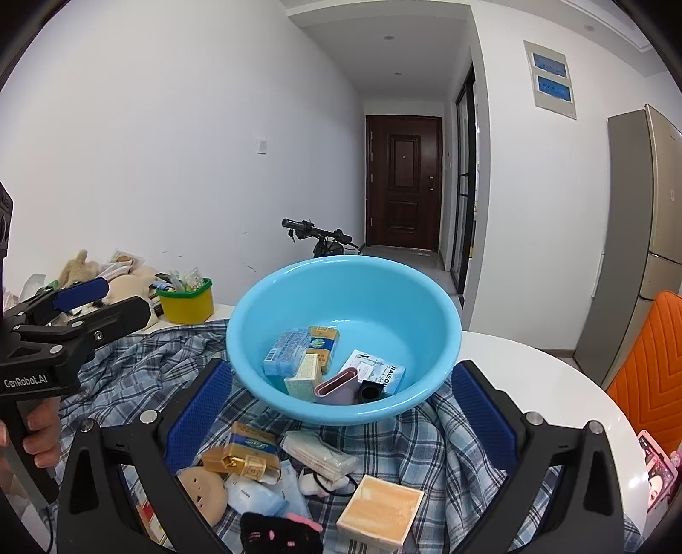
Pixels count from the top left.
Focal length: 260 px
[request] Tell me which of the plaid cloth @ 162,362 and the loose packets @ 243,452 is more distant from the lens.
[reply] the plaid cloth
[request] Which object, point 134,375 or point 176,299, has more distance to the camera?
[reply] point 176,299
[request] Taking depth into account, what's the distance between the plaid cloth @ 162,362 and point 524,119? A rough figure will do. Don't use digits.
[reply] one thousand eight hundred forty-one millimetres
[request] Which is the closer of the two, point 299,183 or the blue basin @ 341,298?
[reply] the blue basin @ 341,298
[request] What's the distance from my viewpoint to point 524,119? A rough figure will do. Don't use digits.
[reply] nine hundred seventy-seven millimetres
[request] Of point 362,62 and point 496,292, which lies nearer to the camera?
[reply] point 496,292
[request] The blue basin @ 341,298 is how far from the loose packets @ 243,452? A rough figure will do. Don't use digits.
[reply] three hundred sixteen millimetres
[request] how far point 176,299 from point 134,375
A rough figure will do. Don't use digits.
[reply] two hundred thirty-five millimetres
